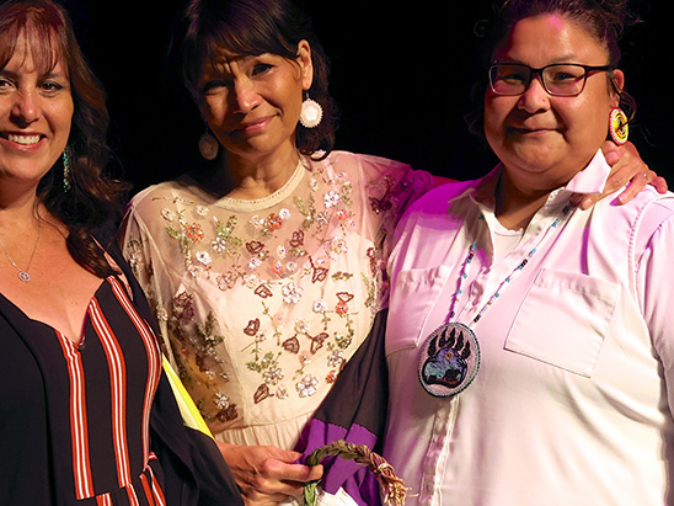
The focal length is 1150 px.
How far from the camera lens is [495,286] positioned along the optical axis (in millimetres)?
1684

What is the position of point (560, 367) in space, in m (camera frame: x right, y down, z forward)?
(0.30, 0.15, 1.58)

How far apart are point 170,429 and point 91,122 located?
0.48 meters

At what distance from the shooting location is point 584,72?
1.68 meters

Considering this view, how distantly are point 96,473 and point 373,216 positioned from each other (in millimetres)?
697

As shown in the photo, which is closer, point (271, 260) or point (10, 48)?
point (10, 48)

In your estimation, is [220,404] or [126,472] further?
[220,404]

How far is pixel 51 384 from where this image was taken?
1470 mm

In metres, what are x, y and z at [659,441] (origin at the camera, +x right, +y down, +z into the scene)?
(0.44, 0.26, 1.62)

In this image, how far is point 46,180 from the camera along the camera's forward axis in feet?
5.77

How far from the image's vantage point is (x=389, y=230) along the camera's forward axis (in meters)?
1.98

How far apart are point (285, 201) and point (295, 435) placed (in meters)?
0.39

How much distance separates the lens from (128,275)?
1.76 meters

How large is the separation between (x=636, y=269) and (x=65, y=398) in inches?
30.6

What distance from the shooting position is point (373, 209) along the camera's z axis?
1.99m

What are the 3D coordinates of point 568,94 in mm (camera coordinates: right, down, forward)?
(324, -223, 1681)

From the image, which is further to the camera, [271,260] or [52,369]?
[271,260]

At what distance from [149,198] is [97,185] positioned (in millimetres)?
179

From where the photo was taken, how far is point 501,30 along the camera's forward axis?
5.73 feet

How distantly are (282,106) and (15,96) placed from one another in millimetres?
486

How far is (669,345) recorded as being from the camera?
5.12 ft
